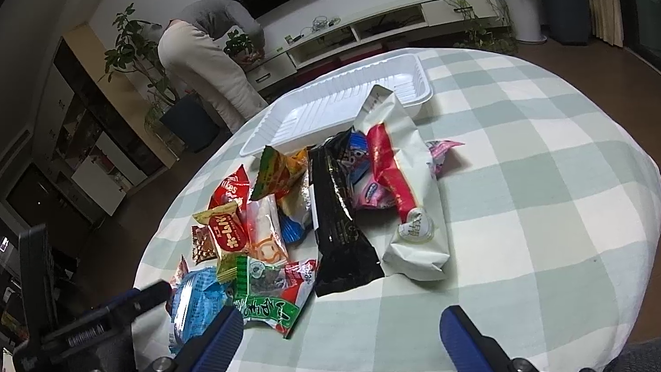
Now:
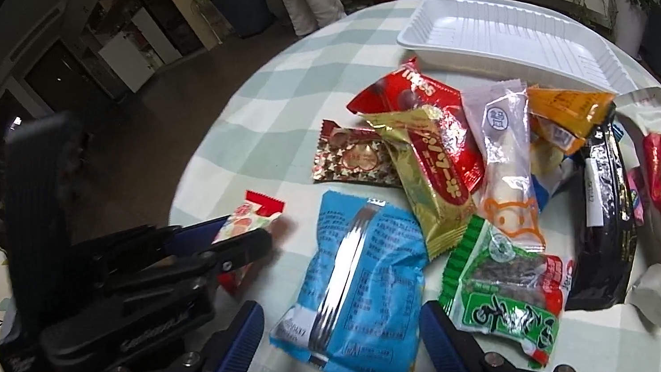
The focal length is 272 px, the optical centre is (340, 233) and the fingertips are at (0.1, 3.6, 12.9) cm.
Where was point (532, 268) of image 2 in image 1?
[278, 275]
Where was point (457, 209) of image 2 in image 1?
[233, 254]
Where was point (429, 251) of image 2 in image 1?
[220, 280]
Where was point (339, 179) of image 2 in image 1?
[203, 259]
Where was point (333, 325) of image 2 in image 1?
[182, 328]
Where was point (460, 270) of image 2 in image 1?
[245, 290]
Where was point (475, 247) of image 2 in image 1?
[247, 274]
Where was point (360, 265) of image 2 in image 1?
[192, 296]
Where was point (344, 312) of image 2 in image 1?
[187, 321]
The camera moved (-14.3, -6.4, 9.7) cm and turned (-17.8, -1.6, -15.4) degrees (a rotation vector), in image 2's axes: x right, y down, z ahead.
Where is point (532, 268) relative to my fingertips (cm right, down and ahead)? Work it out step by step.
Match in image 1: (278, 275)
Lens distortion: too large to triangulate
Depth ≈ 11.0 cm
Right of the camera ≈ 9.5 cm
Down from the camera ≈ 1.8 cm
From the fingertips = (right, down, depth) - fingertips = (9.5, 1.8, 11.0) - (0.1, 3.6, 12.9) = (9.4, -1.8, -1.9) cm
Would closing now pinch that exact spot? no
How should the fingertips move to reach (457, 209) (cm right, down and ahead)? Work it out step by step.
Match in image 1: (233, 254)
Lens distortion: too large to triangulate
Depth ≈ 12.3 cm
Right of the camera ≈ 5.7 cm
Down from the camera ≈ -1.1 cm
From the fingertips = (right, down, depth) - fingertips = (5.7, -1.1, 12.3) - (0.1, 3.6, 12.9) = (5.6, -4.7, -0.6) cm
Would closing now pinch that exact spot? no
